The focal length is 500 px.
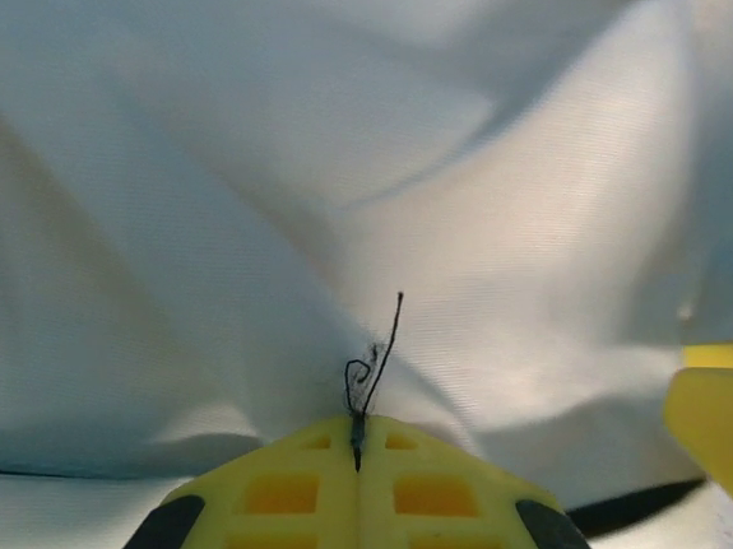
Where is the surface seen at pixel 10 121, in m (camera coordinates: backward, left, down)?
(-0.080, 0.059, -0.025)

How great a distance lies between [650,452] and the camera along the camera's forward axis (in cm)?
13.9

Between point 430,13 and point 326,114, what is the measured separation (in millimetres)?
36

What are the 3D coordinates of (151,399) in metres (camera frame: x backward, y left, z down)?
(-0.084, 0.037, 0.021)

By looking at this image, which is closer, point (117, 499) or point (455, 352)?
point (117, 499)

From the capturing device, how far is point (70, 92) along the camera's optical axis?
0.269 feet

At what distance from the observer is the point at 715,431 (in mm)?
108

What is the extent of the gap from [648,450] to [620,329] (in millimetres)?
37

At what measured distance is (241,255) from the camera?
0.086 meters

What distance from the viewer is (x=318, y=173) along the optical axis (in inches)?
3.50

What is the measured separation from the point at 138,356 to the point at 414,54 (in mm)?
80

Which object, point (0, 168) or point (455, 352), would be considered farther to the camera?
point (455, 352)

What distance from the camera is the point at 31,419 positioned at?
7.8 cm

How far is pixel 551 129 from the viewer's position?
0.354 feet

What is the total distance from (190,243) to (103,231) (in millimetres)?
14

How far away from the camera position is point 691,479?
151 mm

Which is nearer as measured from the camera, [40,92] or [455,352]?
[40,92]
